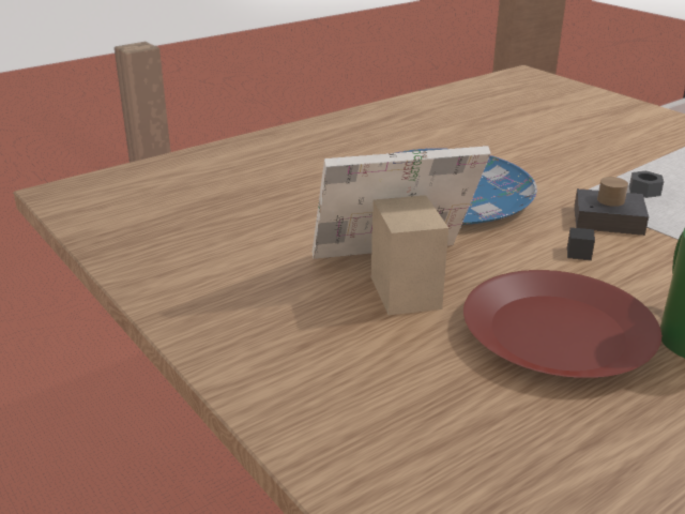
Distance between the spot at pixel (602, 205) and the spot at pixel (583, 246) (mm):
98
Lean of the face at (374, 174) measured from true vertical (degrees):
29
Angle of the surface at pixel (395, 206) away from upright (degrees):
90
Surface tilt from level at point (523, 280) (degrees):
29
